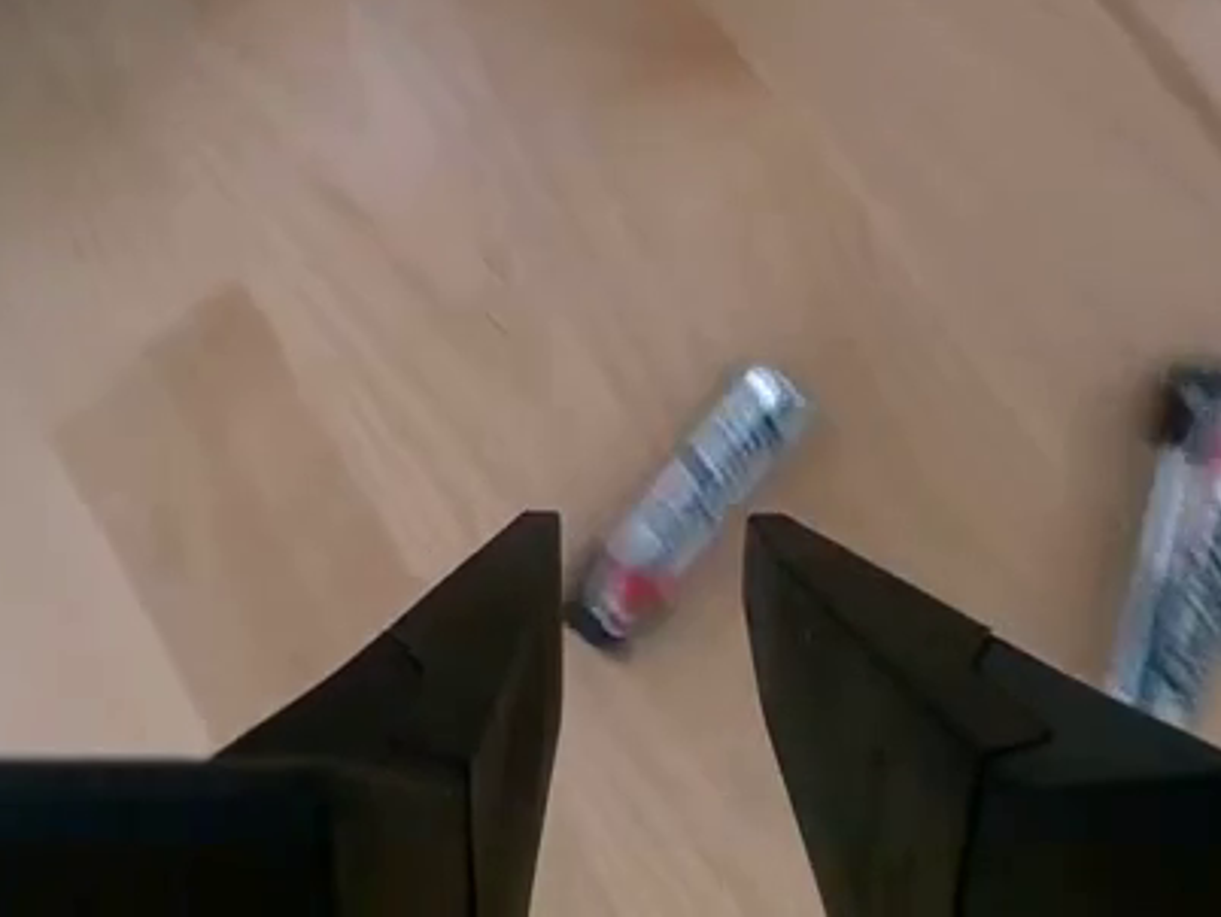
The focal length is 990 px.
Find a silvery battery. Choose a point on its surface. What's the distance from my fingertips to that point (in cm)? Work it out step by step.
Where the fingertips would meet: pixel (677, 552), depth ≈ 11.0 cm
Silvery battery: pixel (748, 429), depth ≈ 14.8 cm
Ahead = object depth - fingertip depth = 14.8 - 11.0 = 3.8 cm
Right of the fingertips ≈ 1.4 cm
Down from the fingertips ≈ -1.2 cm
Distance = sqrt(ahead^2 + right^2 + down^2) = sqrt(3.8^2 + 1.4^2 + (-1.2)^2) = 4.2 cm
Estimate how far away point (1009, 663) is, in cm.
6.8
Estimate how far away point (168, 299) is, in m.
0.18
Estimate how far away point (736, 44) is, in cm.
16.0
